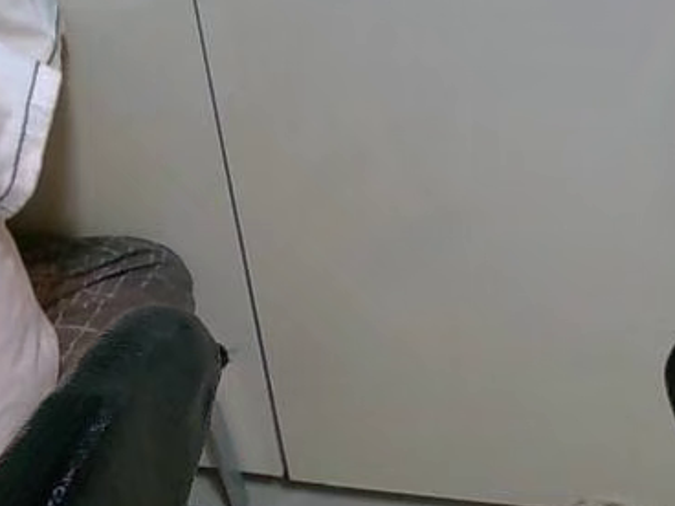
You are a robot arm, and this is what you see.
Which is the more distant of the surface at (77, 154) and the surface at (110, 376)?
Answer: the surface at (77, 154)
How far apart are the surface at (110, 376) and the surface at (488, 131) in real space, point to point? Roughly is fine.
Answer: 409 mm
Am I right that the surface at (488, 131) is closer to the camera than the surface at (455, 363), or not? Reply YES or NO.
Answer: YES
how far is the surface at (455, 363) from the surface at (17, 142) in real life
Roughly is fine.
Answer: 370 mm
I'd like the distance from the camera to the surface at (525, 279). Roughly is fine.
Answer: 526 mm
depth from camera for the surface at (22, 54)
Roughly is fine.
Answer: 400 mm
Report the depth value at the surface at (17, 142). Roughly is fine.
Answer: 358 mm
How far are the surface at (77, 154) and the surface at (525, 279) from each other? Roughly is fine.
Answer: 320 mm
